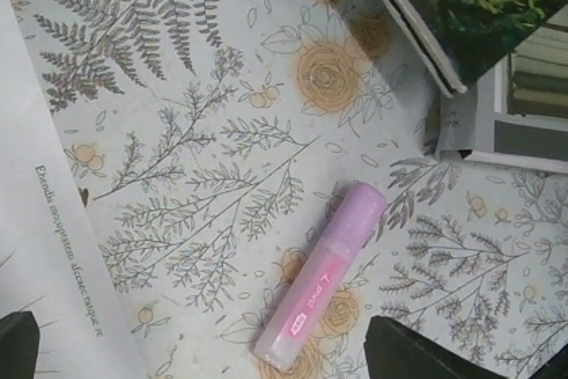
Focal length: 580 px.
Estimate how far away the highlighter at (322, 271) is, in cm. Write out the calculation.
Actual size ≈ 11.9 cm
Endpoints: (268, 363), (374, 187)
Size in the image = √((374 − 268)² + (363 − 187)²) = 205 px
Depth = focal length × actual size / size in the image = 580 × 11.9 / 205 = 33.7 cm
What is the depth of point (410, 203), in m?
0.364
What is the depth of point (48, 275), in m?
0.262
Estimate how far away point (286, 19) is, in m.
0.349
